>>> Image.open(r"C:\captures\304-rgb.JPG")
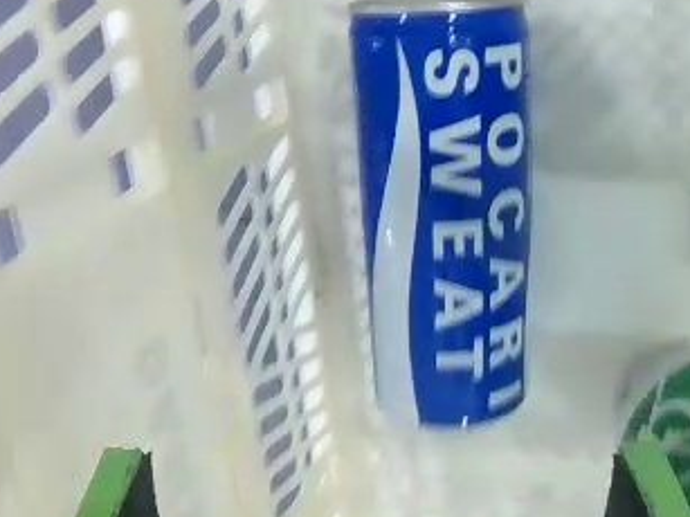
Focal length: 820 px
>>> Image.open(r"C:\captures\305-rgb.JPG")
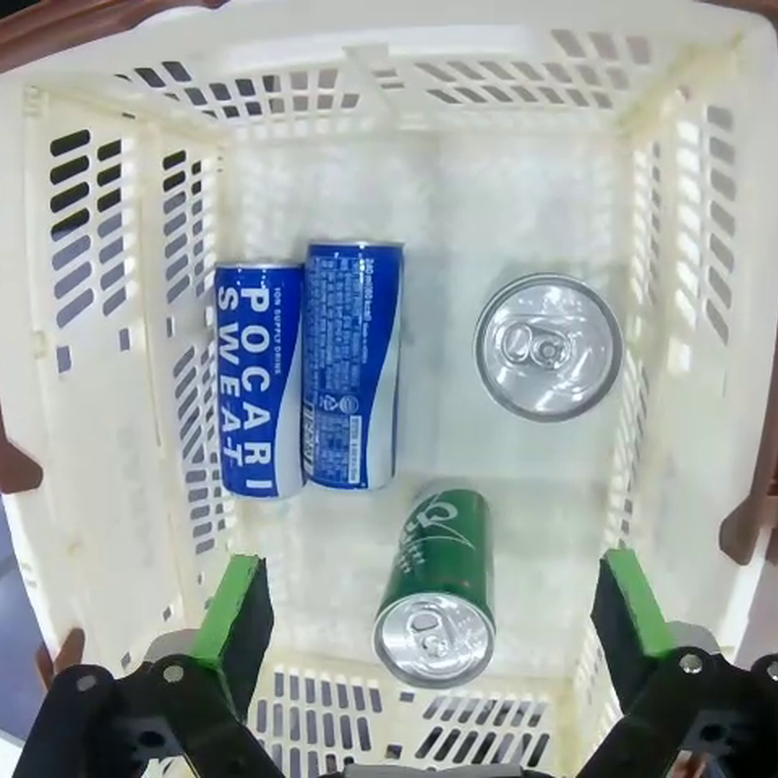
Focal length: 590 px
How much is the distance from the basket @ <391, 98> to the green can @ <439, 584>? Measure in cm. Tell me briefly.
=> approx 21.5 cm
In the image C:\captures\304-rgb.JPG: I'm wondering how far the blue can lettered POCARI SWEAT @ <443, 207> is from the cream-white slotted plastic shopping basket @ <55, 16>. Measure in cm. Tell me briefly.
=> About 10.6 cm apart.
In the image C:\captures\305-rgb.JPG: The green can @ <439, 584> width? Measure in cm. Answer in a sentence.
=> I'd estimate 4.7 cm.
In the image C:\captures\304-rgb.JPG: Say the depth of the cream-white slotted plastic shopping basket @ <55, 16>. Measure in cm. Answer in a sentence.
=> I'd say 15.7 cm.
